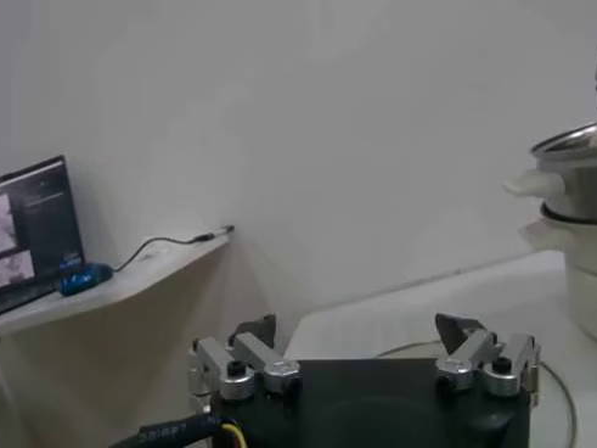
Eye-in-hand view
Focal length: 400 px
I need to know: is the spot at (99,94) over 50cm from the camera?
Yes
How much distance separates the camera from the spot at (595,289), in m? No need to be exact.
About 0.37m
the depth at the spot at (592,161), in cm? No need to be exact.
About 33cm
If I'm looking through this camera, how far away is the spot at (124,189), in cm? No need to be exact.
About 87cm
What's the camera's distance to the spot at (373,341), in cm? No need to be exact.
About 60cm
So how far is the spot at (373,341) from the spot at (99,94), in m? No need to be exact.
About 0.72m
